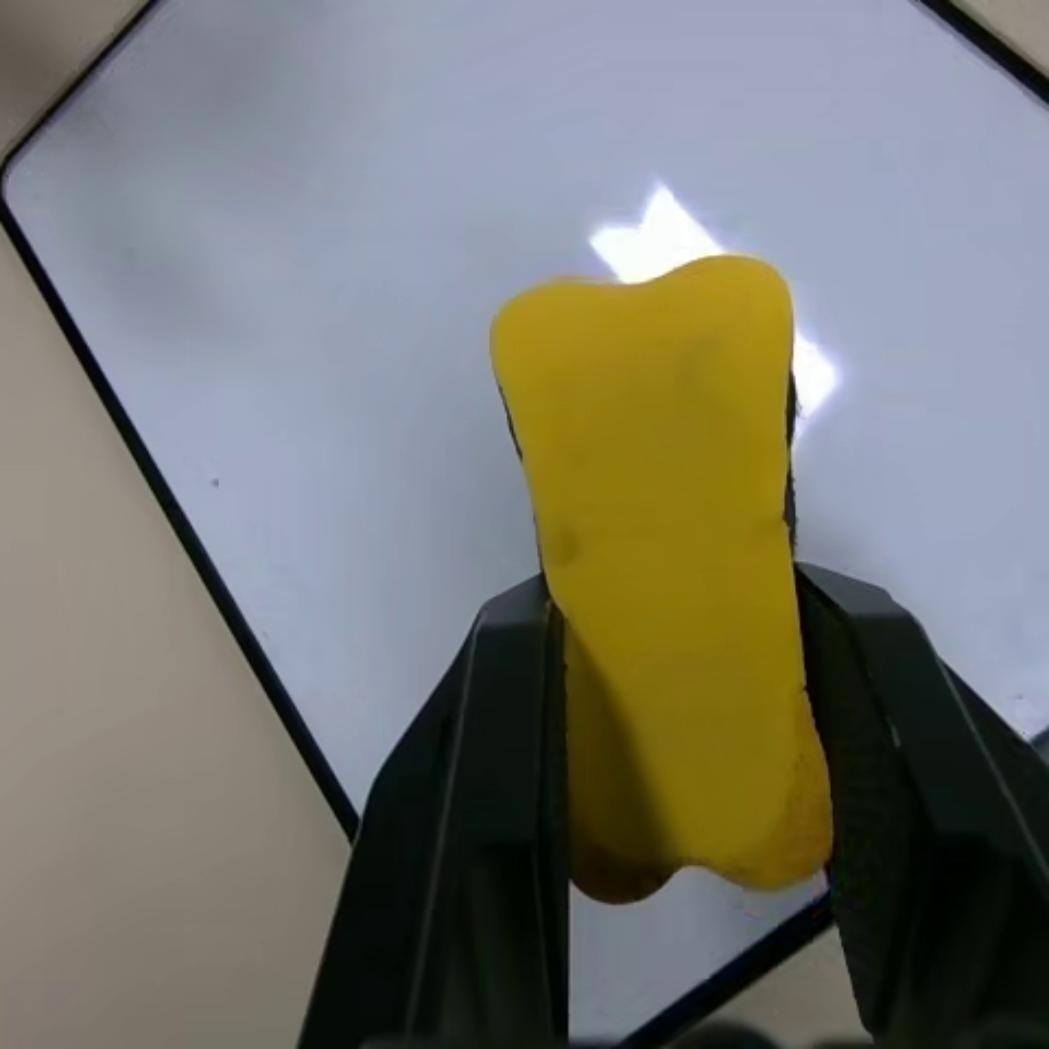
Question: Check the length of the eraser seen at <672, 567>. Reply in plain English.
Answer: A ruler laid along the eraser seen at <672, 567> would read about 2.4 in.

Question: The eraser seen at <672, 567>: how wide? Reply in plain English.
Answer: Edge to edge, the eraser seen at <672, 567> spans 1.0 in.

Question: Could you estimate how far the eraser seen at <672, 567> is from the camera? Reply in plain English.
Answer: The depth of the eraser seen at <672, 567> is 3.4 in.

